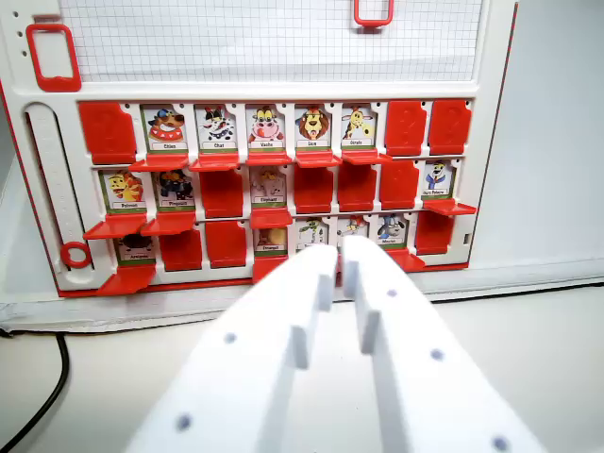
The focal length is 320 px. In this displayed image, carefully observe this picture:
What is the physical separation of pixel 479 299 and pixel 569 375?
0.084m

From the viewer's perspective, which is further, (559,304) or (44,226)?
(559,304)

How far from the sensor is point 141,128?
205mm

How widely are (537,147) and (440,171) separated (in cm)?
17.1

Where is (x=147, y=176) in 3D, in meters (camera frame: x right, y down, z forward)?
(-0.102, -0.025, 0.216)

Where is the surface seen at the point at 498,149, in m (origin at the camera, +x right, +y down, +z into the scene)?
(0.197, -0.065, 0.331)

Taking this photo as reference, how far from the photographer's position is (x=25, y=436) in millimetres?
208

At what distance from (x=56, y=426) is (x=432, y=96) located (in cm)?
33.3

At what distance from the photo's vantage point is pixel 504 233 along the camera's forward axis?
299mm

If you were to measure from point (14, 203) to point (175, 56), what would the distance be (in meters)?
0.200

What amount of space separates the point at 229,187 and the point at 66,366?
172 millimetres

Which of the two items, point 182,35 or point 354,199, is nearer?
point 182,35

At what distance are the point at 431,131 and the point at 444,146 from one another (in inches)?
0.60

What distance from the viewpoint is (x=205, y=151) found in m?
0.219

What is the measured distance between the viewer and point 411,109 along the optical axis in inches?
8.68

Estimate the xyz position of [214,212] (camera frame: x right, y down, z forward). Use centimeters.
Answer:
(-6.2, -0.1, 22.8)

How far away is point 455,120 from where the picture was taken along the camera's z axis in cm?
22.7

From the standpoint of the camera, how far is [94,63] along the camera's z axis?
190mm

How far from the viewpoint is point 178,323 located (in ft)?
0.825

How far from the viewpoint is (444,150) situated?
23.4cm

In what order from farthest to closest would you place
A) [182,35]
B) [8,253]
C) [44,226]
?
[8,253] > [44,226] > [182,35]

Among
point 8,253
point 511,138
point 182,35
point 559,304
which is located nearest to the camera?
point 182,35

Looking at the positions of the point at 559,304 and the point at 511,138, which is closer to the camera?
the point at 559,304
